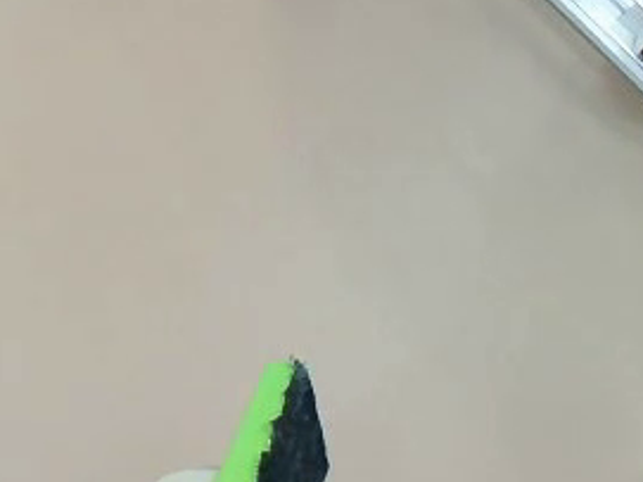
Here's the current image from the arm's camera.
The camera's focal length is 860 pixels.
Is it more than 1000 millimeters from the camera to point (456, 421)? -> no
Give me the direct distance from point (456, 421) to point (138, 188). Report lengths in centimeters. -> ~24.5 centimeters
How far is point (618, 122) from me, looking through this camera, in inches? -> Its depth is about 23.1 inches.
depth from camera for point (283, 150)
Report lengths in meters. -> Looks like 0.550 meters.
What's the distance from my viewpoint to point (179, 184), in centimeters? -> It's 53.7 centimeters away.
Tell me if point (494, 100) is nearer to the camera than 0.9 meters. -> yes
